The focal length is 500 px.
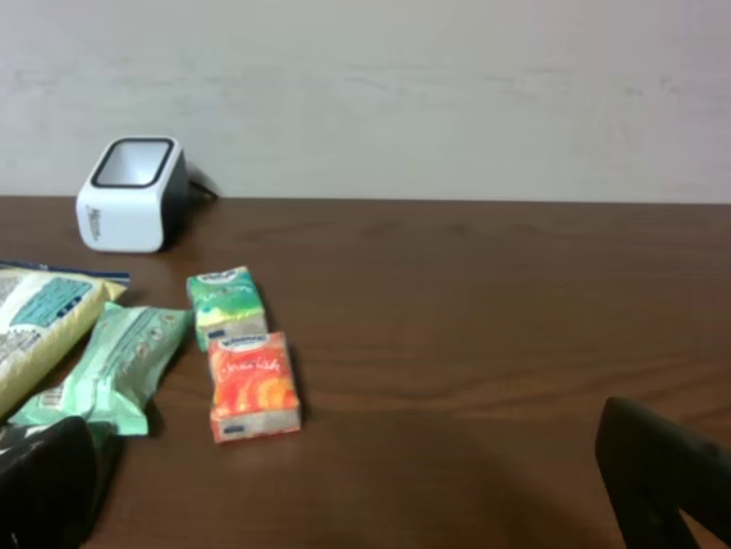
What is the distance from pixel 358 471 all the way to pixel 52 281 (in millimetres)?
281

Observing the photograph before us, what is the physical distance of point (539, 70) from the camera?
1.761 ft

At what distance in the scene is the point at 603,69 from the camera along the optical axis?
536 millimetres

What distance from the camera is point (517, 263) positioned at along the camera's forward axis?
487mm

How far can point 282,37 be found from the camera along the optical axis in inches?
20.46

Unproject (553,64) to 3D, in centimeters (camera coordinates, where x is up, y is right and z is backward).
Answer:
(22.2, 19.8, -53.3)

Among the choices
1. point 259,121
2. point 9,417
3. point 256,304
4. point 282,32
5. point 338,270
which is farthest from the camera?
point 259,121

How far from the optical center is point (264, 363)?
30.7cm

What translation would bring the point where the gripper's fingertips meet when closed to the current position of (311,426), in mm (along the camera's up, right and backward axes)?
(-60, -28, -213)

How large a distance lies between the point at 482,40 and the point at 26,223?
0.55 m

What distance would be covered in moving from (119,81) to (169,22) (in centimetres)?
9.2

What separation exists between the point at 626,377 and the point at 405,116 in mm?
353

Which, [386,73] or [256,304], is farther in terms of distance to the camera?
[386,73]

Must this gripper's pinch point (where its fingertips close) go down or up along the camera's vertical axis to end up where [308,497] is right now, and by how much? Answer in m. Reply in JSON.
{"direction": "down", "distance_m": 0.087}

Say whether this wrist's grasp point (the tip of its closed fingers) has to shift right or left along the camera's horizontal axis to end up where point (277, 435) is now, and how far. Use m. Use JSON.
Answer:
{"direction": "left", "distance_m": 0.048}

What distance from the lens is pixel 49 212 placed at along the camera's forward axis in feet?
1.87

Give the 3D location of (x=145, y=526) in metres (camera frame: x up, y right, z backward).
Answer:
(-0.131, -0.114, -0.248)

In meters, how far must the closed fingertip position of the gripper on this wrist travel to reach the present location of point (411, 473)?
0.20

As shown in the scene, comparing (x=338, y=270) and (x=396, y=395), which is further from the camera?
(x=338, y=270)

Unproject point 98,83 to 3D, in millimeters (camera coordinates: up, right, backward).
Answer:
(220, -307, -544)

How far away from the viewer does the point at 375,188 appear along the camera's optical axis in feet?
1.99

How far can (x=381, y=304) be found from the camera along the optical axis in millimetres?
422

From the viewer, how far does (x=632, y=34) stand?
519 millimetres

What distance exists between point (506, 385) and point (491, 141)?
0.33 m

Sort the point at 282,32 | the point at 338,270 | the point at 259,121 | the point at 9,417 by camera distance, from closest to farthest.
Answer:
the point at 9,417, the point at 338,270, the point at 282,32, the point at 259,121

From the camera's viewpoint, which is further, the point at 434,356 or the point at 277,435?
the point at 434,356
